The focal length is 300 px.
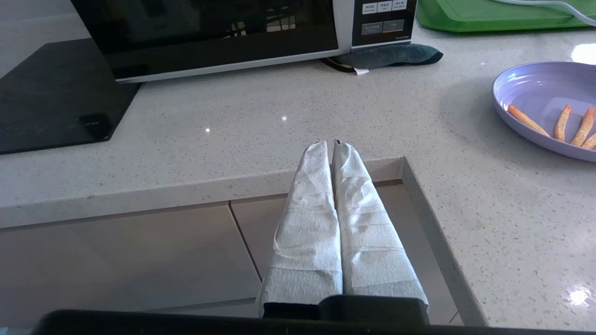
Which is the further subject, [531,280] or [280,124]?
[280,124]

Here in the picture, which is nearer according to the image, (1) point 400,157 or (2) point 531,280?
(2) point 531,280

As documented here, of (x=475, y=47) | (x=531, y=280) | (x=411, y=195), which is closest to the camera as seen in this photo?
(x=531, y=280)

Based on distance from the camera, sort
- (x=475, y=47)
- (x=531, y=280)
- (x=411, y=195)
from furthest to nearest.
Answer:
(x=475, y=47) → (x=411, y=195) → (x=531, y=280)

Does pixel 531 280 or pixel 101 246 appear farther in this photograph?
pixel 101 246

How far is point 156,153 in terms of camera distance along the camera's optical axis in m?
0.392

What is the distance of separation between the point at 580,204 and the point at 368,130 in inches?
8.70

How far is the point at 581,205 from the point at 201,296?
544 mm

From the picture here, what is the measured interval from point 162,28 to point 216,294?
0.443 meters

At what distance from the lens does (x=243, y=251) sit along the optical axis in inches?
17.63

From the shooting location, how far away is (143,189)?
0.347m

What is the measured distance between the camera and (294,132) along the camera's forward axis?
0.392 m

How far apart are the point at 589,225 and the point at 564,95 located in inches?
8.71

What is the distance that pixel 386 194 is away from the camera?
366 millimetres

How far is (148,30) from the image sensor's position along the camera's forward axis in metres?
0.430

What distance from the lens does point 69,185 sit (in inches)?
14.44

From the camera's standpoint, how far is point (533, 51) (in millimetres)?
484

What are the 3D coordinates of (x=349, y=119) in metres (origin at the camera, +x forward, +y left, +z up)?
(0.400, -0.068, 0.066)

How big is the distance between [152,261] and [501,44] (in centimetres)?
67.1

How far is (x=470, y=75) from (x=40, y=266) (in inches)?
27.01

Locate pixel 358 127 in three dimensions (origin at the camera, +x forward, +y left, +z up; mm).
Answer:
(386, -76, 53)

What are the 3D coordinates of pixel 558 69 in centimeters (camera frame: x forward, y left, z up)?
(40.4, -35.8, 13.6)

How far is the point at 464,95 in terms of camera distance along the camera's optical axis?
414 mm
